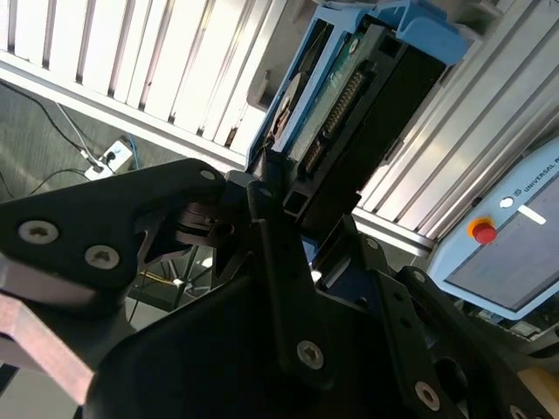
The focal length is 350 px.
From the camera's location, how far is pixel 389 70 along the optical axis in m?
0.104

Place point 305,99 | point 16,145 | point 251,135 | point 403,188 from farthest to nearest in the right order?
point 16,145, point 403,188, point 251,135, point 305,99

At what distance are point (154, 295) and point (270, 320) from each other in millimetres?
1773

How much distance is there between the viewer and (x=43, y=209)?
0.071 m

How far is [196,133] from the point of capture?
0.467 meters

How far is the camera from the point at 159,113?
0.451 metres

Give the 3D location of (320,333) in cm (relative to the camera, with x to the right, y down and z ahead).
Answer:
(0.9, 2.6, 7.1)

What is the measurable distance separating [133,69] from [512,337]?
7.105ft

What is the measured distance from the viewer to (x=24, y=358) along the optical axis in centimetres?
7.3

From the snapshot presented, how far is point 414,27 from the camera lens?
9.5cm

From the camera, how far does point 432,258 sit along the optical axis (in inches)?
21.22

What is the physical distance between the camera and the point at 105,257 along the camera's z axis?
0.068m

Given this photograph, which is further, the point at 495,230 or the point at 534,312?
the point at 534,312

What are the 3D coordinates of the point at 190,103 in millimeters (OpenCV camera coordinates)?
(-111, -134, 443)

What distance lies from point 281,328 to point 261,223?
0.116 feet

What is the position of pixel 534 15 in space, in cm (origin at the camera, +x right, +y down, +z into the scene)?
(28.6, -21.4, 38.1)

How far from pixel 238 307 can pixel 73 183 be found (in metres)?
1.636

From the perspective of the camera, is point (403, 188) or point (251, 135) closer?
point (251, 135)

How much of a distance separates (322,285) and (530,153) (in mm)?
454

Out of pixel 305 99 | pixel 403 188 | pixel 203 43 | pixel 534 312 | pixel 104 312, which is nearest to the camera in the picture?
pixel 104 312

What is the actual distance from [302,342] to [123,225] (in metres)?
0.046

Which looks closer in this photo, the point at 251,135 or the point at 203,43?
the point at 203,43

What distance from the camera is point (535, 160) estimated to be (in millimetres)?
440
